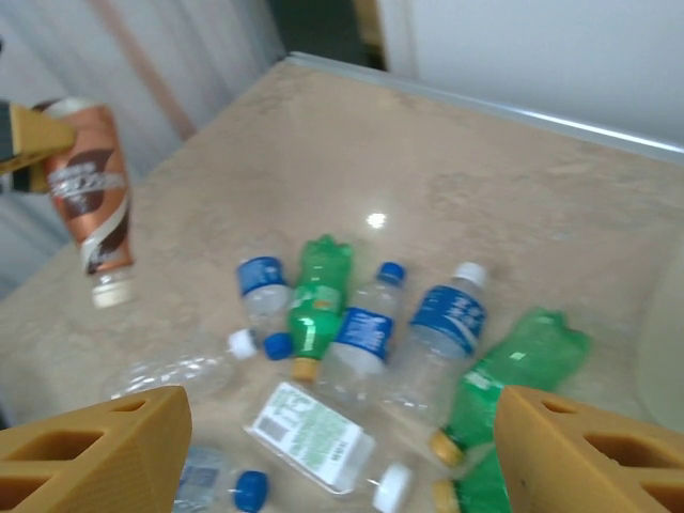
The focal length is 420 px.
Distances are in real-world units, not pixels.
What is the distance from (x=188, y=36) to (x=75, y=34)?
188 mm

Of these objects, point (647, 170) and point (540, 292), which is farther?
point (647, 170)

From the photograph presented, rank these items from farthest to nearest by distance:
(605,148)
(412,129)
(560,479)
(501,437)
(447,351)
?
(412,129) → (605,148) → (447,351) → (501,437) → (560,479)

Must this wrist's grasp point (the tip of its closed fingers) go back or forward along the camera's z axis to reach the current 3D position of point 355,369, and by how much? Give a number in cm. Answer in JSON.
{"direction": "forward", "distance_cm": 29.0}

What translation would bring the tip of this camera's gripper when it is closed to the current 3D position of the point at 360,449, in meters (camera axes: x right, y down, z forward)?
(0.018, 0.137, 0.272)

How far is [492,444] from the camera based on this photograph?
0.354m

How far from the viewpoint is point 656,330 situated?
0.383 meters

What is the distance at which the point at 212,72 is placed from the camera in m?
0.816

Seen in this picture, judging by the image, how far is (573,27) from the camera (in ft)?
1.803

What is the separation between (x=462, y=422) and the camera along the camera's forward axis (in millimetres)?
354

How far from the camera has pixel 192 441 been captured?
1.442 feet

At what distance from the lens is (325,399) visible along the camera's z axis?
15.66 inches

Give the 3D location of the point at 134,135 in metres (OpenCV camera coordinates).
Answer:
(-0.371, -0.215, 0.757)

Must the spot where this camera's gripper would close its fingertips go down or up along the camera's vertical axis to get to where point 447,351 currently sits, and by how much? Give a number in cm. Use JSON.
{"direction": "down", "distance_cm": 5.3}

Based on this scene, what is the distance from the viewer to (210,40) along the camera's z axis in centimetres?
78.5

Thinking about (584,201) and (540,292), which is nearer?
(540,292)

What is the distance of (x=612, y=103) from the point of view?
588mm

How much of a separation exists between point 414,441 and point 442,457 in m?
0.042

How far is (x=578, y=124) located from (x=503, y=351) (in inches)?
14.38

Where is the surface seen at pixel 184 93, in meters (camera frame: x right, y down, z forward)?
(-0.294, -0.304, 0.794)

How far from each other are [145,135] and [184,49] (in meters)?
0.170

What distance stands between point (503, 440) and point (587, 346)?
0.315 metres

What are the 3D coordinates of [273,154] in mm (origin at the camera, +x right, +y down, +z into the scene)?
(-108, -161, 682)

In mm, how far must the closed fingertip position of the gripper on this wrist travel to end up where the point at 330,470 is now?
299

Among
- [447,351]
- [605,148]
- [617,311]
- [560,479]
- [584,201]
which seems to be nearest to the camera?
[560,479]

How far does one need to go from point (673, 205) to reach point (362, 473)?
0.433m
